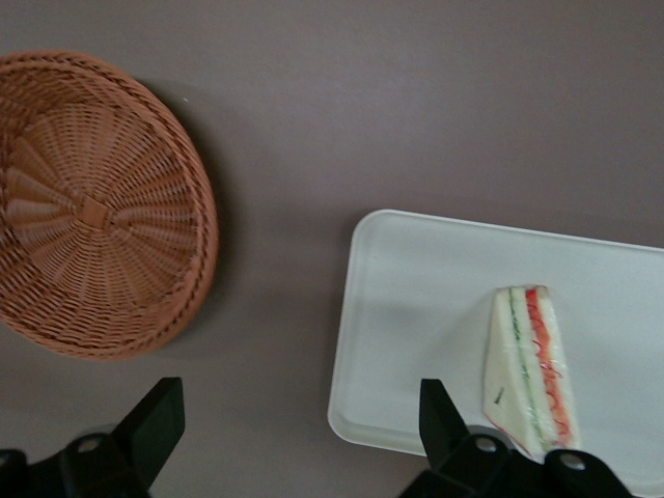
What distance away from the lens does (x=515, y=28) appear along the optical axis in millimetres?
339

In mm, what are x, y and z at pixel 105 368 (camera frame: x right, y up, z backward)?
(-275, -137, -478)

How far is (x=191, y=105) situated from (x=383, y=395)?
0.358 meters

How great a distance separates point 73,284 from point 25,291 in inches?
1.84

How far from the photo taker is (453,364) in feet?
1.375

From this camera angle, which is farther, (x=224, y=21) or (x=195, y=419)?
(x=195, y=419)

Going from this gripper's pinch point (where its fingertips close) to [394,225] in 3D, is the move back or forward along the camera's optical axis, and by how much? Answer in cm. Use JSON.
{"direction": "forward", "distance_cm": 22.7}

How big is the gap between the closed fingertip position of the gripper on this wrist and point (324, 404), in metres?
0.311

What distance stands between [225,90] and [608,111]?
0.343 metres

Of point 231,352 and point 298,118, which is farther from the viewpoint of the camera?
point 231,352

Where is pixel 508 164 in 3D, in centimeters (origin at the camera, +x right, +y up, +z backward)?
(15.9, 8.2, -36.6)

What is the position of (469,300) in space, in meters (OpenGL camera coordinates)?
(0.134, -0.046, -0.400)

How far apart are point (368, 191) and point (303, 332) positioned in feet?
0.543

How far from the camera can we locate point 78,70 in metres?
0.335

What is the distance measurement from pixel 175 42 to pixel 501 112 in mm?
307

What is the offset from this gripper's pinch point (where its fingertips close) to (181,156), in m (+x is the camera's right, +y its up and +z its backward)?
(-0.119, 0.136, -0.178)

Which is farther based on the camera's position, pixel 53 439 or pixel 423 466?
pixel 53 439

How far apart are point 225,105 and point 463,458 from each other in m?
0.370

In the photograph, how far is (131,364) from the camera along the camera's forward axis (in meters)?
0.472

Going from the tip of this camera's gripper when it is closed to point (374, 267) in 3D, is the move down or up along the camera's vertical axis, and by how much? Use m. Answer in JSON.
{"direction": "up", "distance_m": 0.040}

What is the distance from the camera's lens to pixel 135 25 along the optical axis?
1.234ft

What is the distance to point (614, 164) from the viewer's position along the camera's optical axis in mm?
354

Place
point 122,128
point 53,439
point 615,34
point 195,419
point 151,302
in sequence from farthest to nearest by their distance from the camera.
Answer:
point 53,439, point 195,419, point 151,302, point 122,128, point 615,34

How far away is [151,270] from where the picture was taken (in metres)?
0.421

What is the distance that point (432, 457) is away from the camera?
129 millimetres

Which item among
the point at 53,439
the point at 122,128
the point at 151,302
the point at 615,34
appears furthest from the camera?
the point at 53,439

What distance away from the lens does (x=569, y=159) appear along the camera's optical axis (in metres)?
0.358
